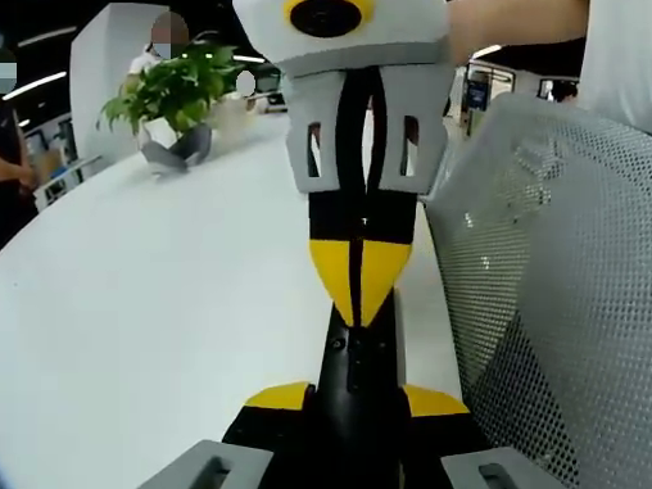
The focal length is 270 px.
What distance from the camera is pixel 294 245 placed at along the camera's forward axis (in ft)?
0.81

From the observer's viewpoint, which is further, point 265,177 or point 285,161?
point 285,161

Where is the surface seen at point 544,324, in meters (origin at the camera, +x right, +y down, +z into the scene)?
(0.123, 0.046, 0.112)

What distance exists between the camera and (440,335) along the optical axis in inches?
5.86

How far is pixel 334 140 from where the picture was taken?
0.13m

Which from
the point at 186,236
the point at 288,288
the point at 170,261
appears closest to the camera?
the point at 288,288

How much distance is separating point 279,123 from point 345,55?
0.97 metres

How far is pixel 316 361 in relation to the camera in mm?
145

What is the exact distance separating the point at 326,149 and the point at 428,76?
2.40 inches

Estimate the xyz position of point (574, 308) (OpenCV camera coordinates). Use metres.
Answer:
(0.131, 0.034, 0.096)

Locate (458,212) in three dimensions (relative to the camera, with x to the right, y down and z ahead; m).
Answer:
(0.124, -0.031, 0.232)

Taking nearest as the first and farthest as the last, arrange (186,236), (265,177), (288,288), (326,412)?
(326,412)
(288,288)
(186,236)
(265,177)

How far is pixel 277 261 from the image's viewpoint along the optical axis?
0.748ft

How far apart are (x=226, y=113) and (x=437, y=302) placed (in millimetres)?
615

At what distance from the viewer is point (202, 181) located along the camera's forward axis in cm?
43.4

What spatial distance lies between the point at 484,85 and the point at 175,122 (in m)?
5.87

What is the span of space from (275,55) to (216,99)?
55.4 cm

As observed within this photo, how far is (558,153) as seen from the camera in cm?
13.3

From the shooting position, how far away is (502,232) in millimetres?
171

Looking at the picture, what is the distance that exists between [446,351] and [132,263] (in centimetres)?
29.9

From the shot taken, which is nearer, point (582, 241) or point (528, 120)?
point (582, 241)

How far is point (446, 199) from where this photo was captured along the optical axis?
0.26 meters
